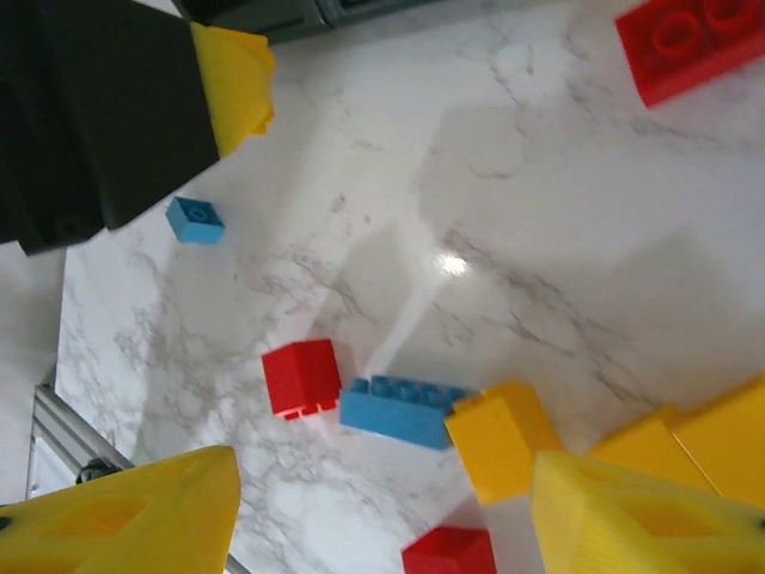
Compared with the right side of the image, does the left side show more or less of the yellow lego at x=502, y=440?
Less
If I stand where the camera is, which way do I move my hand to go from the yellow lego at x=502, y=440 to the red lego at x=301, y=377, left or right?
Left
